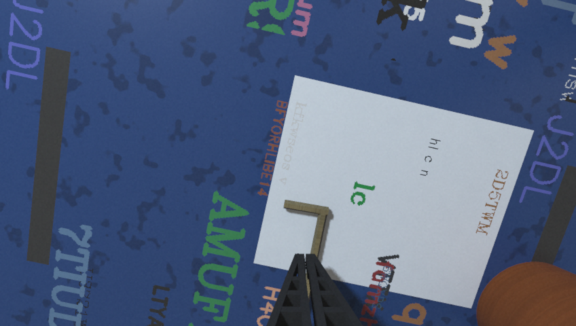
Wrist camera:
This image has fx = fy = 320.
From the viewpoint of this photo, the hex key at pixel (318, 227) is 16.7cm away.
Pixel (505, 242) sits 17.2cm from the camera.
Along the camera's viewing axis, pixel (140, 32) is 15.5cm out.
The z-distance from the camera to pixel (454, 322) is 18.1cm.
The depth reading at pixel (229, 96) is 16.0cm.
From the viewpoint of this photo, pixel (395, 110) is 16.1cm away.
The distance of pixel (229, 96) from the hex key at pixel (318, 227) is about 8.0cm.
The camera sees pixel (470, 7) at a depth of 15.2cm.
